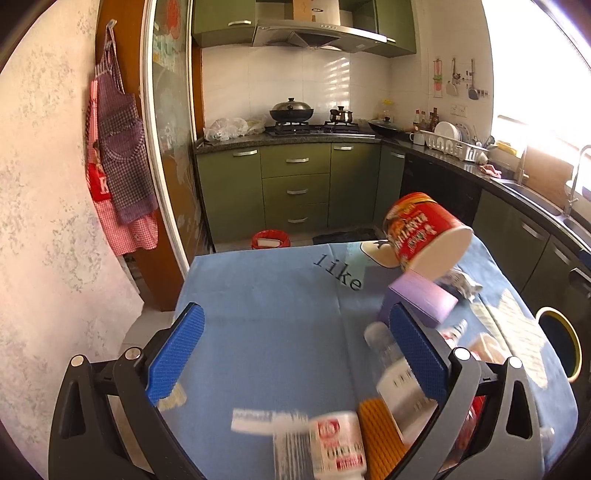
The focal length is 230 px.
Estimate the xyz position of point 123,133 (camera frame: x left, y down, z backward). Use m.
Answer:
(0.629, -0.410, -0.592)

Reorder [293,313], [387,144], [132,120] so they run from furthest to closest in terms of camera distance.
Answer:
[387,144], [132,120], [293,313]

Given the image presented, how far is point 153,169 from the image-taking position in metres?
0.672

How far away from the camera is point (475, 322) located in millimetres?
259

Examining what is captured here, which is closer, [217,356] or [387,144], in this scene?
[217,356]

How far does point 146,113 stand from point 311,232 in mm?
1384

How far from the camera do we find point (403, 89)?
152.5cm

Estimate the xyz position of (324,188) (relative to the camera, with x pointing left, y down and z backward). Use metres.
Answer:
(-0.219, -0.388, -1.548)

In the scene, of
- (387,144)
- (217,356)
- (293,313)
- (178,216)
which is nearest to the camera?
(217,356)

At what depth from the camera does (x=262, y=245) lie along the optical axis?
4.477 ft

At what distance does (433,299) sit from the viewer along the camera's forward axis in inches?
8.62

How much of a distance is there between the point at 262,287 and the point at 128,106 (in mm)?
825

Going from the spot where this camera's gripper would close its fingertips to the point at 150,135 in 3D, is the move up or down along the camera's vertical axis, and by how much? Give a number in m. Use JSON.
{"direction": "up", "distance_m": 0.405}

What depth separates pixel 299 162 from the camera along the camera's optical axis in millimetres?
1412

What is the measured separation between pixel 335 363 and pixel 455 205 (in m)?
1.080

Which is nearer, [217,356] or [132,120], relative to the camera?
[217,356]

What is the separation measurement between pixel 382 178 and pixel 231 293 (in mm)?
1529

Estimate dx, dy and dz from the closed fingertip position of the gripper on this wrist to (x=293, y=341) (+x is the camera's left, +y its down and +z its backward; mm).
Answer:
(0, 89, -140)

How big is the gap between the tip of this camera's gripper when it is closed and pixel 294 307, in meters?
0.192

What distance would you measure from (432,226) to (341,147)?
1.301 metres

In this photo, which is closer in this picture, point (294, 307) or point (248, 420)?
point (248, 420)

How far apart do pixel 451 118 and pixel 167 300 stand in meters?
2.276

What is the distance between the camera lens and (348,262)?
369 mm

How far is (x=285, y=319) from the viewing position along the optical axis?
0.298 m

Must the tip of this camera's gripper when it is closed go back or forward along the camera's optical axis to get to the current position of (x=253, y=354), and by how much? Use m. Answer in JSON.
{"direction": "forward", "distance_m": 0.124}

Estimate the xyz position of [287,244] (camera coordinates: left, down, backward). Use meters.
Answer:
(0.036, 0.008, -1.406)

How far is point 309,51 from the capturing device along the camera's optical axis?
4.589ft
